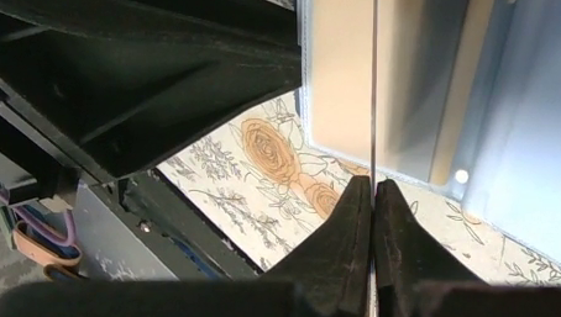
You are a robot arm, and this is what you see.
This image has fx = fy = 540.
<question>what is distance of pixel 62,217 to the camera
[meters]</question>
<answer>0.614</answer>
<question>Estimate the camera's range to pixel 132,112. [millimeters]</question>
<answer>178</answer>
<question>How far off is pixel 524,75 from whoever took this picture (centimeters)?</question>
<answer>14.2</answer>
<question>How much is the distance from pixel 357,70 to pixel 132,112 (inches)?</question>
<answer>2.9</answer>
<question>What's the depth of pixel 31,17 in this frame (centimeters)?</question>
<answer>14.3</answer>
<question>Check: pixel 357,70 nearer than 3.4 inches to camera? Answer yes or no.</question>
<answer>No</answer>
